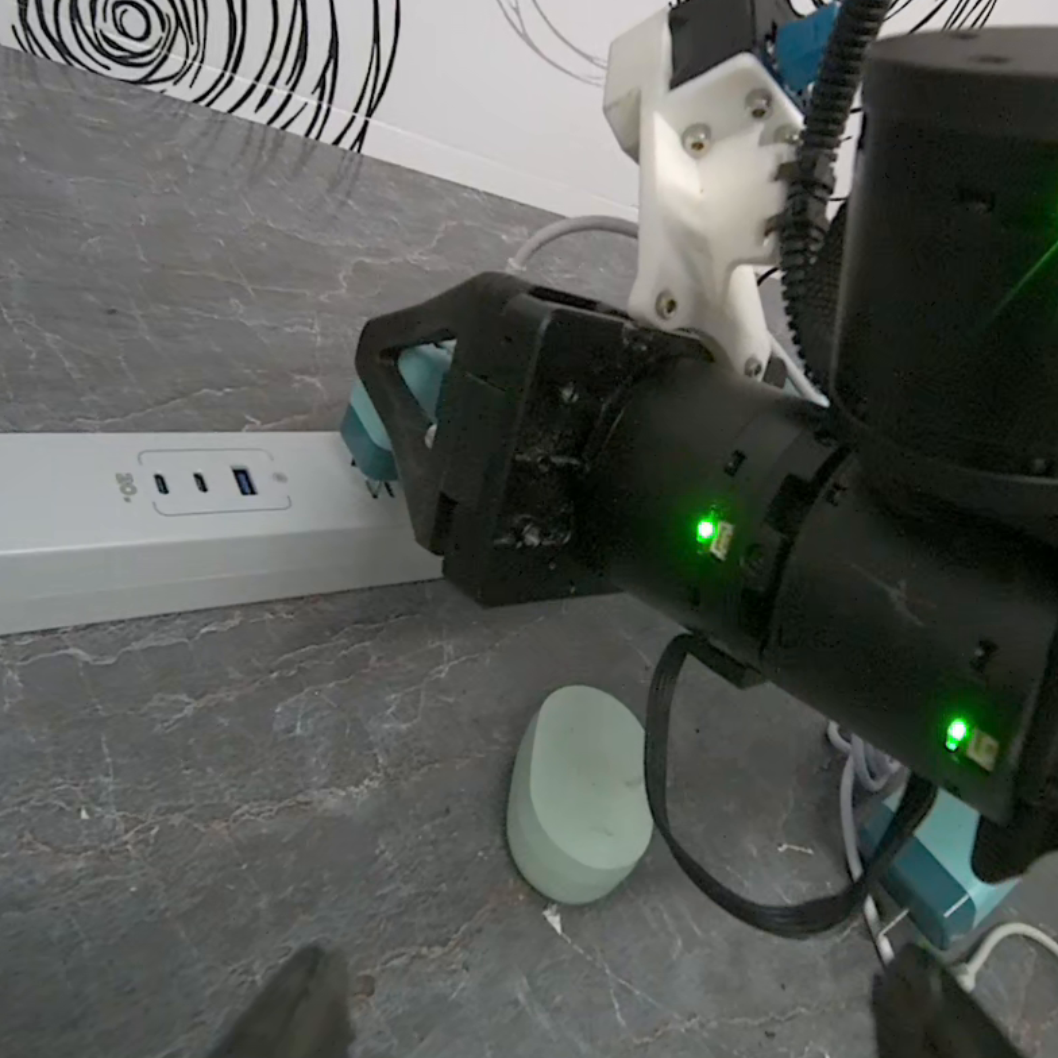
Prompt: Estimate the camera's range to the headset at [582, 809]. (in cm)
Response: About 25.6 cm.

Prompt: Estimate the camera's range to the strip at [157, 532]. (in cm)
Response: About 24.9 cm.

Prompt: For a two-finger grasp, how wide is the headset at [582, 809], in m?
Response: Looks like 0.040 m.

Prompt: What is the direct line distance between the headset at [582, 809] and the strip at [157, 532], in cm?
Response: Looks like 13.8 cm.

